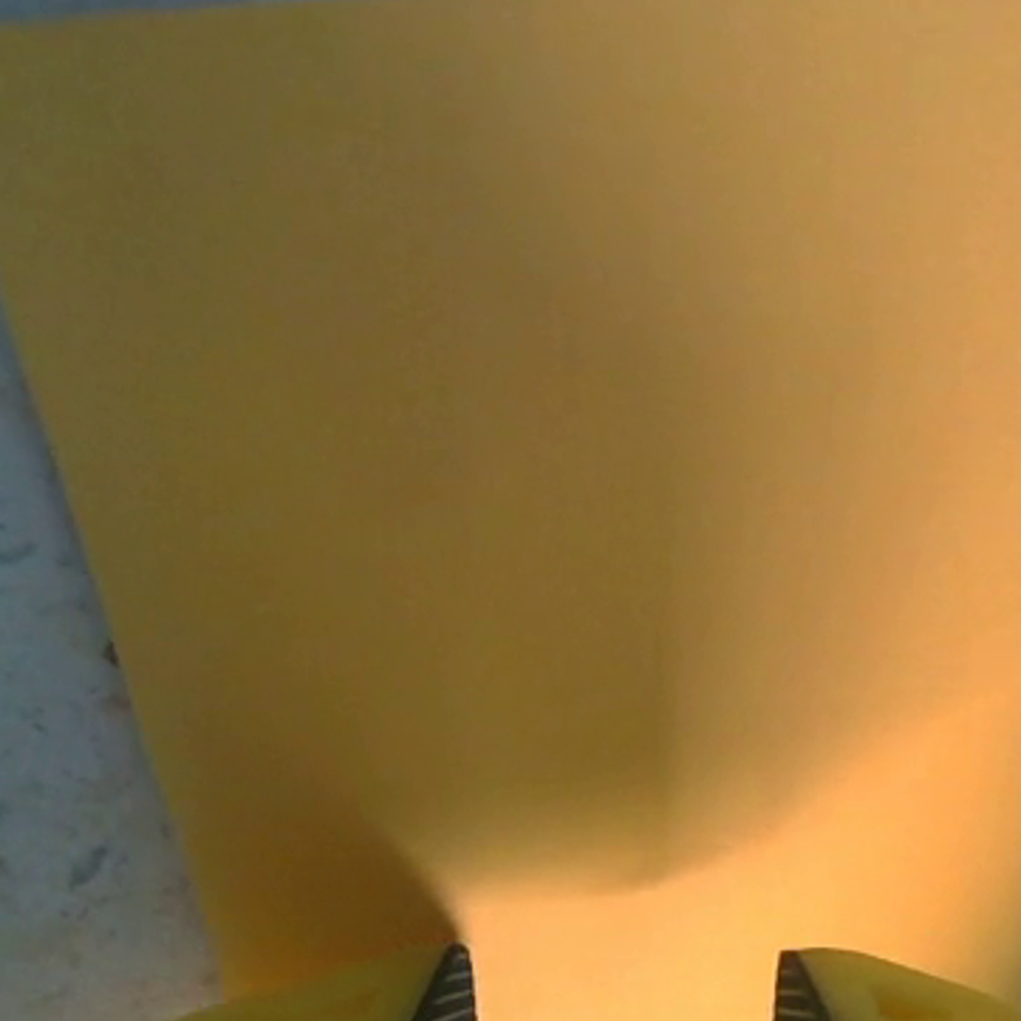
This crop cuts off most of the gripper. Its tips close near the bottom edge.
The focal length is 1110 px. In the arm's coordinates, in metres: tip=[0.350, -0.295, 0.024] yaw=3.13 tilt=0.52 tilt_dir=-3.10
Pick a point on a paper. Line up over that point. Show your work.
Paper: at (586, 391)
Spot straight below the gripper: (565, 923)
Offset right in the picture ≈ 0.003 m
Offset up in the picture ≈ 0.050 m
Picture right, in the arm's axes = (cos(yaw), sin(yaw)) = (cos(3.13), sin(3.13)) = (-1.000, 0.012)
Picture up, in the arm's axes = (-sin(yaw), cos(yaw)) = (-0.012, -1.000)
Move = offset right · picture right + offset up · picture up = 0.003 · (-1.000, 0.012) + 0.050 · (-0.012, -1.000) = (-0.004, -0.050) m
Goal = tip + move = (0.350, -0.295) + (-0.004, -0.050) = (0.346, -0.345) m
Distance to move = √((-0.004)² + (-0.050)²) = 0.050 m
Lined up already (within 0.02 m)? 0.050 ≥ 0.02, so no
